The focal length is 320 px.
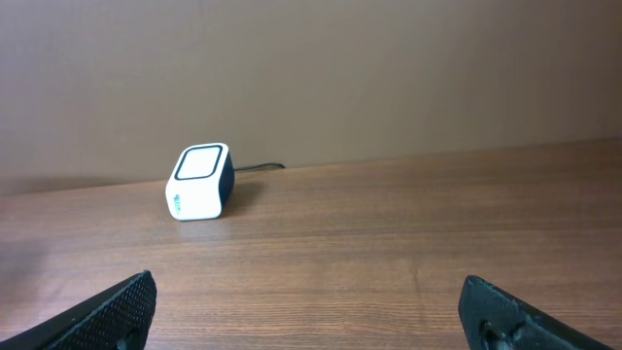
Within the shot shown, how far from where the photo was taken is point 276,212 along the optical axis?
19.69 inches

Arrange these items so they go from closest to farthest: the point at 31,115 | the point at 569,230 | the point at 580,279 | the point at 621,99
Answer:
1. the point at 580,279
2. the point at 569,230
3. the point at 621,99
4. the point at 31,115

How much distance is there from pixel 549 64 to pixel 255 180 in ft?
1.825

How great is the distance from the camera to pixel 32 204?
0.666 meters

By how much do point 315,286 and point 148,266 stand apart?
23.3 cm

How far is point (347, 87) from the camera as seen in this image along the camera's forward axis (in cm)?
57.2

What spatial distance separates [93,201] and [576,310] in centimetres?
76.7

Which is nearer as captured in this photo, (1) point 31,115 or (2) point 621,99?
(2) point 621,99

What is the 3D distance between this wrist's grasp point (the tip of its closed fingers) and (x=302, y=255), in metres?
0.311

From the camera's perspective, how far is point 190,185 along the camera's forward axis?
0.494 metres

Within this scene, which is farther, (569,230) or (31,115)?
(31,115)

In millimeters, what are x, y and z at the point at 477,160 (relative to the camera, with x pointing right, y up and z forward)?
(305, 23, 565)

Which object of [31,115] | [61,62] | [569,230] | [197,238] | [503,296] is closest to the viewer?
[503,296]

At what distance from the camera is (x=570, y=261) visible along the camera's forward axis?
1.081 feet

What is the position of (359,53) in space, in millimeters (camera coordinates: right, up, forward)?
(88, 207, 544)

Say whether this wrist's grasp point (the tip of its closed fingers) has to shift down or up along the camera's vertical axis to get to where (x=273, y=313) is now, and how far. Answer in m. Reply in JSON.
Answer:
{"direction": "down", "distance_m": 0.108}

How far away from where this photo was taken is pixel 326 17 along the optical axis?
1.713 ft

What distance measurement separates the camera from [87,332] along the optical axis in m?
0.067

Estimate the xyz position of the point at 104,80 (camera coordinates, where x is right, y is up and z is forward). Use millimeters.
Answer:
(-392, 180, 602)

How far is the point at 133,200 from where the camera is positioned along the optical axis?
61.0 cm

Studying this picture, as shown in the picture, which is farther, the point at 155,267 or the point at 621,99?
the point at 621,99

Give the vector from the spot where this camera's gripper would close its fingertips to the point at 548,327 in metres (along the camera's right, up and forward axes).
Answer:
(0.049, 0.004, -0.031)

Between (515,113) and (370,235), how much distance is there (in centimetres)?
38.2

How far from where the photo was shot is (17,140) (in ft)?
2.221

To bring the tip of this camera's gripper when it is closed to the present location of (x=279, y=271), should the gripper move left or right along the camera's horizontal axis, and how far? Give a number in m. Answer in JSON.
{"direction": "left", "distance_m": 0.034}

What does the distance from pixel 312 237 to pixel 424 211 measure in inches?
6.45

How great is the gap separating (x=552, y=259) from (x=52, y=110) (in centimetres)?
87.0
